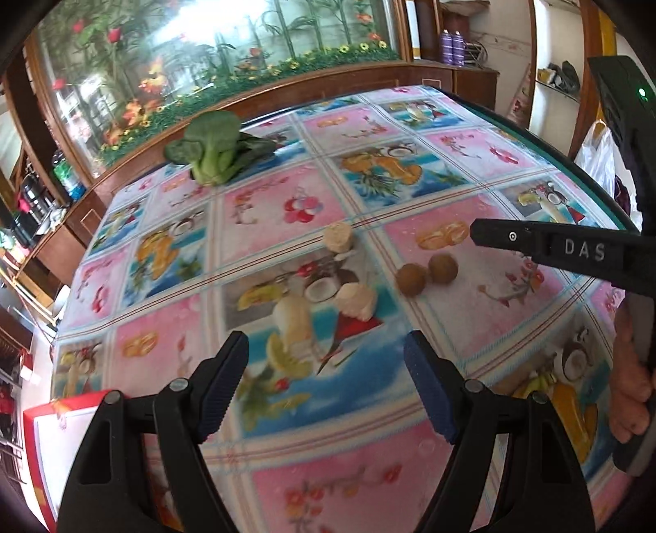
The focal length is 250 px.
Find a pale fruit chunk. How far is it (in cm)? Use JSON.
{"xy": [356, 301], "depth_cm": 15.1}
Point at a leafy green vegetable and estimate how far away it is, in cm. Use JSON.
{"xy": [217, 149], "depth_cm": 27.9}
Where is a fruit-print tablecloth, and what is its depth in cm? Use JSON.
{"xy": [287, 471], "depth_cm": 11.0}
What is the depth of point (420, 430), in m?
0.113
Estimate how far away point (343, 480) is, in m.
0.103
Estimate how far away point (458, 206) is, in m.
0.209
